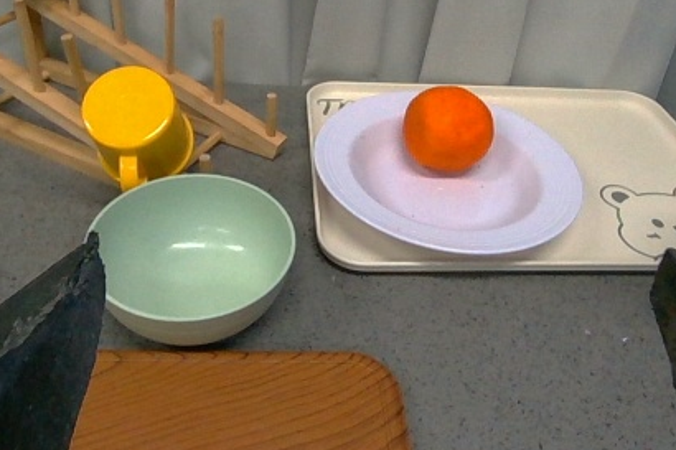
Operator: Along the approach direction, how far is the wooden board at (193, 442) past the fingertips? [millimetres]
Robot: 154 mm
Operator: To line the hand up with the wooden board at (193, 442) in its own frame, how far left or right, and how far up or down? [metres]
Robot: left by 0.076 m; down by 0.255 m
